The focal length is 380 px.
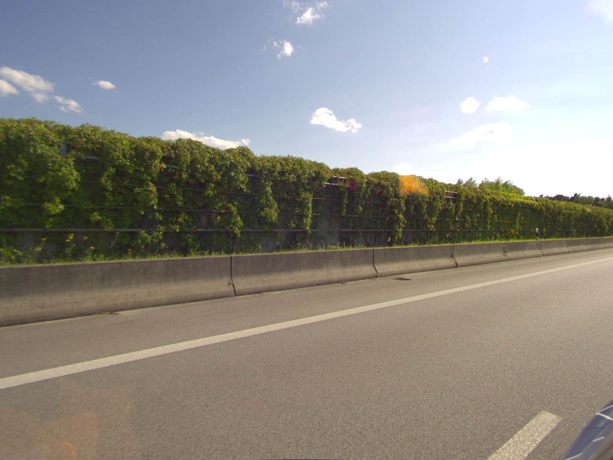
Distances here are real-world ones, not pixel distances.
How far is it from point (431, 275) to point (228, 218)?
254 inches

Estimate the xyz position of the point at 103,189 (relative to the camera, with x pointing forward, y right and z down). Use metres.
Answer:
(8.46, -4.54, -0.87)

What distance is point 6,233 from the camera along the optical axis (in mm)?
7302

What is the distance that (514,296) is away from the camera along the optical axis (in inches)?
333

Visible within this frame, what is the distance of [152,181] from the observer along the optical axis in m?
8.81

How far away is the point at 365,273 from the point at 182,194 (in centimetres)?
555

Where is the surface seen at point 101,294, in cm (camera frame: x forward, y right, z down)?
(670, -363, 110)

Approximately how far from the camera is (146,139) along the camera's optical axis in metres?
8.94

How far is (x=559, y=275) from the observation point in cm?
1245

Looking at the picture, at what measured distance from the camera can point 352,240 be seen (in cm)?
1385

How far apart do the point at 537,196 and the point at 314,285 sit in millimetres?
22897

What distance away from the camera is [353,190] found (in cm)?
1358

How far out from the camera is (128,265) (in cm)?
705

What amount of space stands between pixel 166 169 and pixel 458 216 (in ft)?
47.2

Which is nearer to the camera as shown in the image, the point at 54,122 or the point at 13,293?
the point at 13,293

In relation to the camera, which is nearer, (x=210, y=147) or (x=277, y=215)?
(x=210, y=147)

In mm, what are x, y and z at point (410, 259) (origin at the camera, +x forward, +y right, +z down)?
(13010, 3563, 968)

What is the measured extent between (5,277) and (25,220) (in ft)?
6.44

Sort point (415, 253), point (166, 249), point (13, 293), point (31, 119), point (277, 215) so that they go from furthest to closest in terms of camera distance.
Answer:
point (415, 253)
point (277, 215)
point (166, 249)
point (31, 119)
point (13, 293)

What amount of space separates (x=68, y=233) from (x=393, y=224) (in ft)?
36.8

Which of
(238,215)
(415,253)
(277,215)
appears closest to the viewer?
(238,215)

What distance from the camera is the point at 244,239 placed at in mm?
10838

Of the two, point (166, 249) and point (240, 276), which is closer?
point (240, 276)
